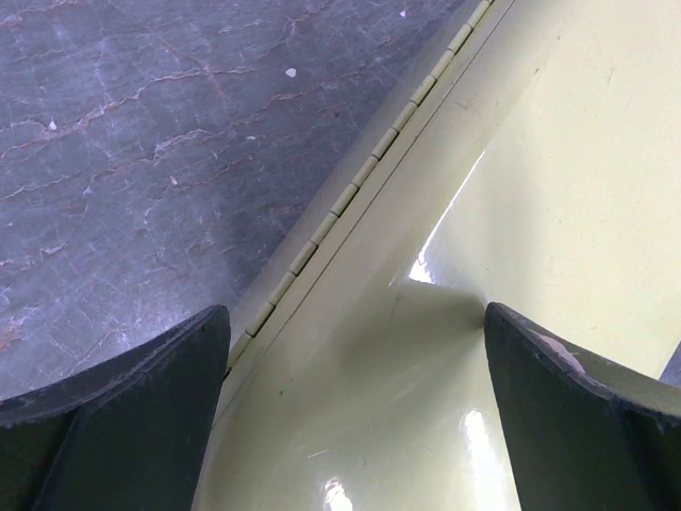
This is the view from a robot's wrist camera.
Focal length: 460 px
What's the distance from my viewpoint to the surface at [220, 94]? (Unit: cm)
31.7
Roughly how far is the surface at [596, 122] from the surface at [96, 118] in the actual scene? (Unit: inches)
11.4
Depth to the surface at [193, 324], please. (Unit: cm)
12.4
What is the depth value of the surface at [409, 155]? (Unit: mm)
144
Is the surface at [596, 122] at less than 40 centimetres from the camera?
Yes
